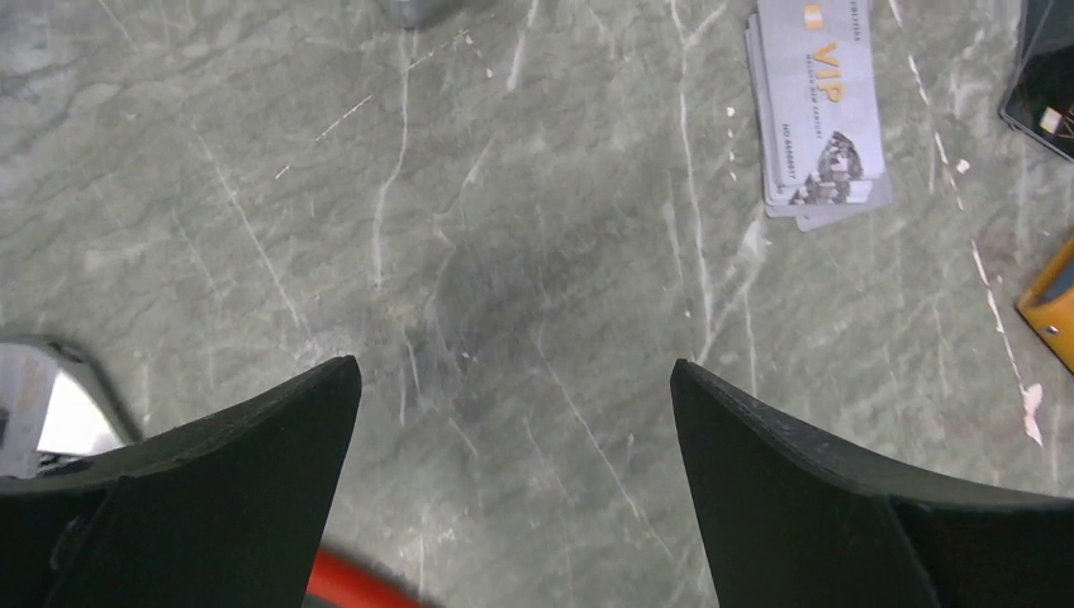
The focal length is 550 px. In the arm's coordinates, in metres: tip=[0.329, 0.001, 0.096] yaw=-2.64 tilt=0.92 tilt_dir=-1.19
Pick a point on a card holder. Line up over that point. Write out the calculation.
Card holder: pixel (1045, 303)
Where the gripper would land: (491, 352)
Error right in the picture ≈ 0.271 m
Error up in the picture ≈ 0.024 m
Picture right, in the arm's axes = (cos(yaw), sin(yaw)) = (cos(-2.64), sin(-2.64)) = (-0.877, -0.481)
Picture up, in the arm's axes = (-sin(yaw), cos(yaw)) = (0.481, -0.877)
Move = error right · picture right + error up · picture up = 0.271 · (-0.877, -0.481) + 0.024 · (0.481, -0.877) = (-0.226, -0.151) m
Target = tip + move = (0.329, 0.001) + (-0.226, -0.151) = (0.103, -0.150) m
Distance to move = √((-0.226)² + (-0.151)²) = 0.272 m
Lined up before the move (within 0.02 m)? 0.272 ≥ 0.02, so no
